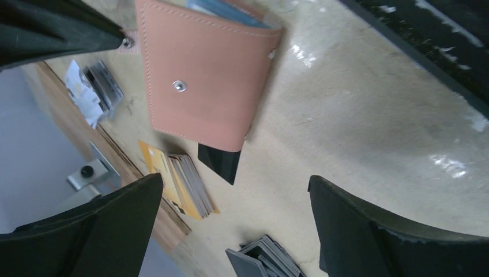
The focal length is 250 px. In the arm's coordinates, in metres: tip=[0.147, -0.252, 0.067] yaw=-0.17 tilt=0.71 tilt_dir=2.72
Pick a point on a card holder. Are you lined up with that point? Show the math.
Card holder: at (206, 53)
Spot straight below the gripper: (288, 135)
Error right in the image ≈ -0.045 m
Error up in the image ≈ 0.059 m
Image right, in the arm's axes = (cos(yaw), sin(yaw)) = (cos(-0.17), sin(-0.17)) = (0.986, -0.169)
Image up, in the arm's axes = (-sin(yaw), cos(yaw)) = (0.169, 0.986)
Move = error right · image right + error up · image up = -0.045 · (0.986, -0.169) + 0.059 · (0.169, 0.986) = (-0.034, 0.066) m
Target = tip + move = (0.147, -0.252) + (-0.034, 0.066) = (0.113, -0.186) m
Length of the move = √((-0.034)² + 0.066²) = 0.074 m
Lined up (within 0.02 m)? 0.074 ≥ 0.02, so no
